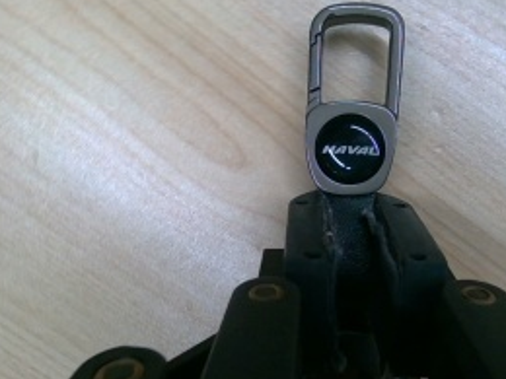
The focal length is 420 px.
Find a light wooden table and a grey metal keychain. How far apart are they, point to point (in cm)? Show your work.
Light wooden table: pixel (76, 156), depth ≈ 11.2 cm
Grey metal keychain: pixel (351, 127), depth ≈ 8.3 cm
Offset across the image ≈ 7.0 cm
Depth offset = 11.2 − 8.3 = 2.9 cm
Distance = √(offset across the image² + depth offset²) = √(7.0² + 2.9²) = 7.6 cm
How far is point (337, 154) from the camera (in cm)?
8.4
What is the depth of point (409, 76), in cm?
10.6
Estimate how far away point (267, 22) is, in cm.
10.6
